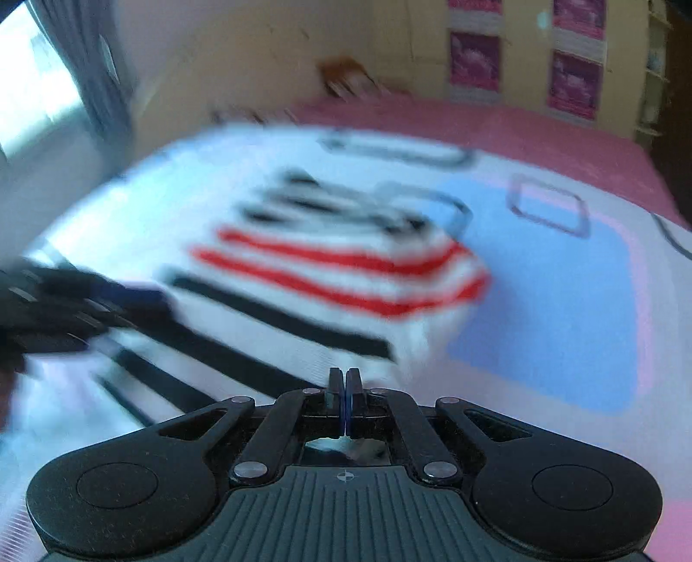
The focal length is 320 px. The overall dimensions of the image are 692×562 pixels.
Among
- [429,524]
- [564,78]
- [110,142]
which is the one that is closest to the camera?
[429,524]

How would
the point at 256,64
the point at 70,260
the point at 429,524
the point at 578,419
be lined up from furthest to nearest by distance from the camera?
the point at 256,64
the point at 70,260
the point at 578,419
the point at 429,524

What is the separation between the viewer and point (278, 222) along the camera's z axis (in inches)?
10.71

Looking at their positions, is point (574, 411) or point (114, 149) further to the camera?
point (114, 149)

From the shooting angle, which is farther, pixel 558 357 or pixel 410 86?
pixel 410 86

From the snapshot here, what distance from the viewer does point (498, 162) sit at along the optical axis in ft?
1.405

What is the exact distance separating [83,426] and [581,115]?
9.246 ft

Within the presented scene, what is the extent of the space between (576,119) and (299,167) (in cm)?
243.1

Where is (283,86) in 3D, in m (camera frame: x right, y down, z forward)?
(-0.293, -1.090, 1.374)

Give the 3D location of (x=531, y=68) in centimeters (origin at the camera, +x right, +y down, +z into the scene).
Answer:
(135.6, -165.7, 157.3)

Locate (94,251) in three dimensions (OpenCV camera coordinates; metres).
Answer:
(-0.346, -0.069, 0.357)

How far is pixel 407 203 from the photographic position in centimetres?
35.0

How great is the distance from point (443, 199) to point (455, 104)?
1.702m

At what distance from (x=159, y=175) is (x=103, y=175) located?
0.601m

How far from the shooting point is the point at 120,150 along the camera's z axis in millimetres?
805

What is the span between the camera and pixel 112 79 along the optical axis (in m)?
0.656

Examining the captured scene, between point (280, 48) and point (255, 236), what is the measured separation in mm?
1587

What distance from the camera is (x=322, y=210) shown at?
284 mm

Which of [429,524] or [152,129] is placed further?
[152,129]

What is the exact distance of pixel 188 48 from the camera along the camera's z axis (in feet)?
2.812

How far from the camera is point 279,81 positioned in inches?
52.74

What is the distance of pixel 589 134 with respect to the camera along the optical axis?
47.95 inches

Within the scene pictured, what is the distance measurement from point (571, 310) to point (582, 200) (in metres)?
0.245
